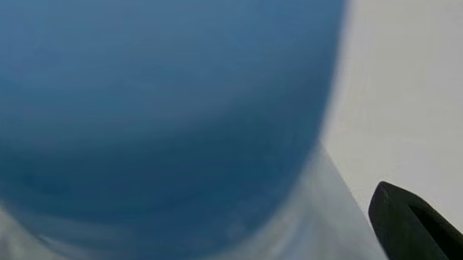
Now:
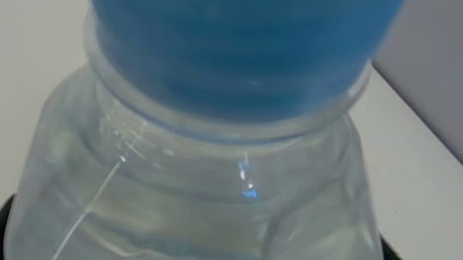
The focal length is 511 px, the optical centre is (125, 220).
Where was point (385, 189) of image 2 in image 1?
out of view
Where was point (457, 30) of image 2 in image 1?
out of view
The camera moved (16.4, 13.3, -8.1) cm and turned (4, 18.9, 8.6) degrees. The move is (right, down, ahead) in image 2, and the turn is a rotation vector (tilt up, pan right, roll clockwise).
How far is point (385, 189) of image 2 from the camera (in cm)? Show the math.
In image 1: out of view, so can't triangulate
Depth by eye: about 26.8 cm
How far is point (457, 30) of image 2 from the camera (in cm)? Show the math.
In image 1: out of view, so can't triangulate
Depth by eye: about 27.1 cm
